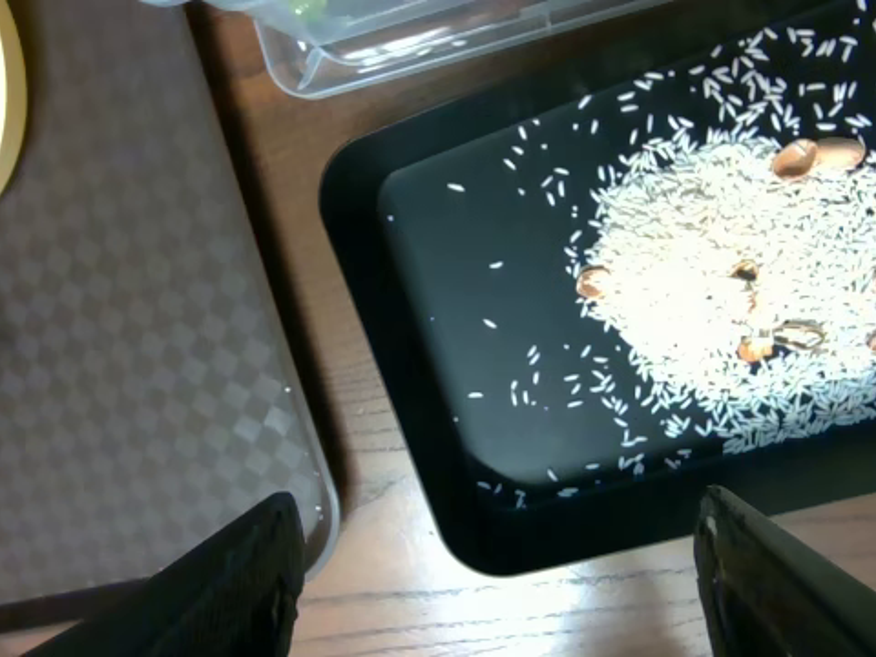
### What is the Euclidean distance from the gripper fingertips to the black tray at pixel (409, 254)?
Estimated at 19 centimetres.

